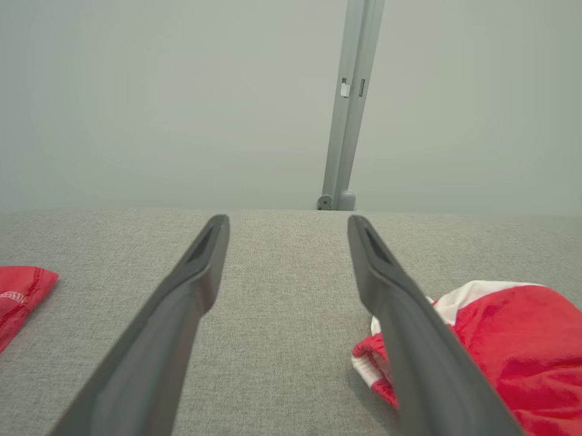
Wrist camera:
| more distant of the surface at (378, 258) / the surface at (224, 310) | surface at (224, 310) |
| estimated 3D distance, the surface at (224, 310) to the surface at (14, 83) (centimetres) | 65.1 |
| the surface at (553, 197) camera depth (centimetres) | 80.7 |
